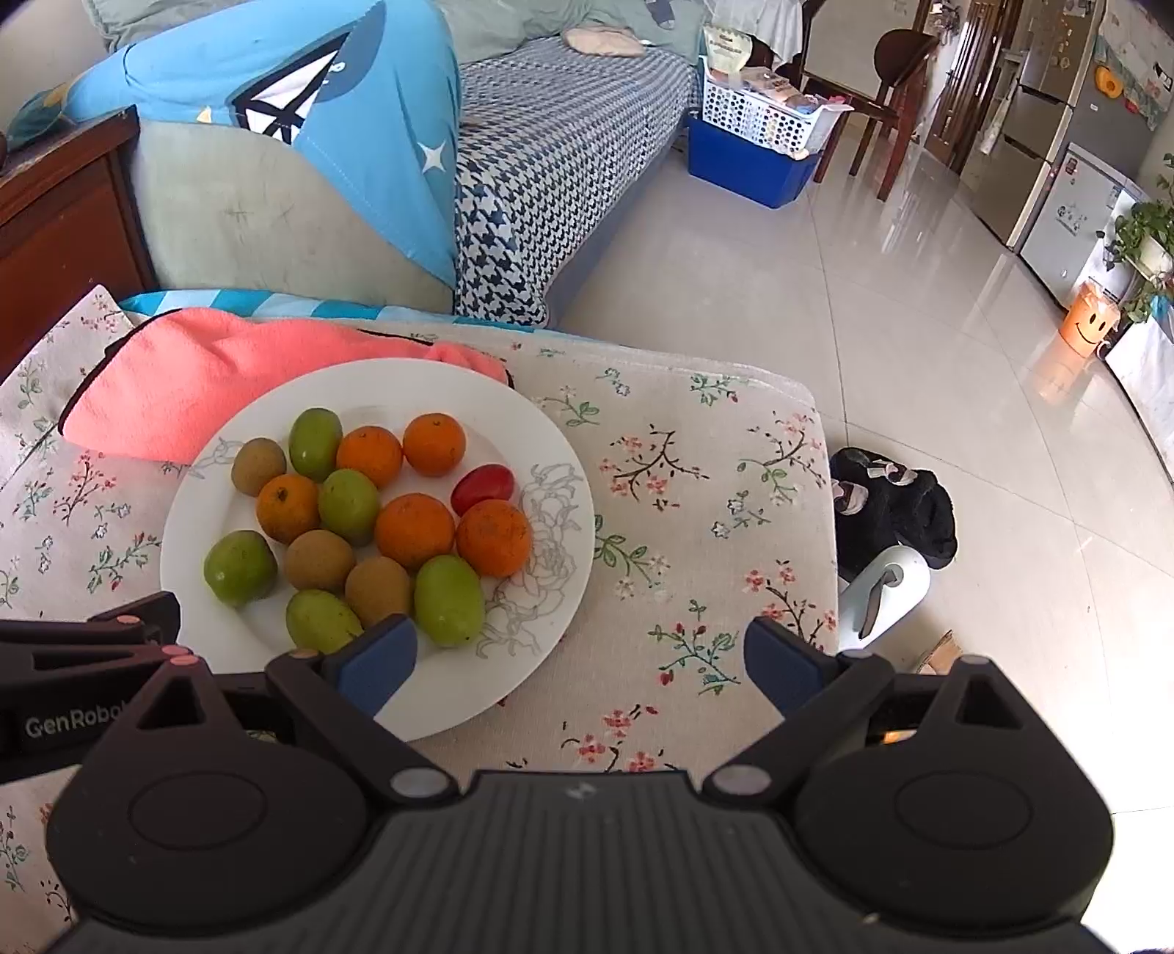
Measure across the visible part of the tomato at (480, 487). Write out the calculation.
Physical size: about 2.9 cm
Edge pixels: (450, 497), (513, 477)
Size in pixels = sqrt((513 - 450)^2 + (497 - 477)^2) = 66 px
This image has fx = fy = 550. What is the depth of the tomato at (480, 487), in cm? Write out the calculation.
Depth = focal length * physical size / size in pixels = 550 * 2.9 / 66 = 24.2 cm
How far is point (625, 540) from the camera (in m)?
0.259
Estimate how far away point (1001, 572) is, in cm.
69.0
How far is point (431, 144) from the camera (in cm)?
29.0
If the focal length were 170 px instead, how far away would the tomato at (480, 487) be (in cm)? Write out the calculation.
Depth = focal length * physical size / size in pixels = 170 * 2.9 / 66 = 7.5 cm
